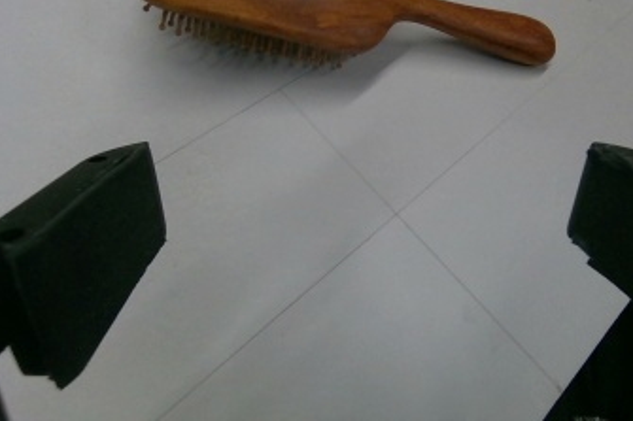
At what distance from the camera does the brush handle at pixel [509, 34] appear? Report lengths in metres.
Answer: 0.236
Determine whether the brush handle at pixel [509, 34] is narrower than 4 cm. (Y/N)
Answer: Y.
